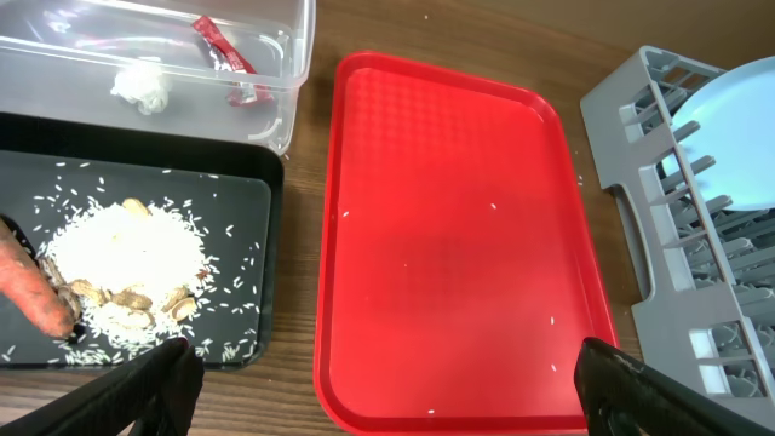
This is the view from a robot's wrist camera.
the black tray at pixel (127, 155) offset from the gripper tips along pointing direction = 0.25 meters.
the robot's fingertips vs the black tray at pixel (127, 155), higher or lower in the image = Lower.
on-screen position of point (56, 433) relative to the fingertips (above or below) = Below.
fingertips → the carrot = 0.30 meters.
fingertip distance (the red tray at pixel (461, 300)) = 0.29 meters.
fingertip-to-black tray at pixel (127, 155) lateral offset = Left by 0.22 meters.
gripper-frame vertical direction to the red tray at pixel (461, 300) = Down.
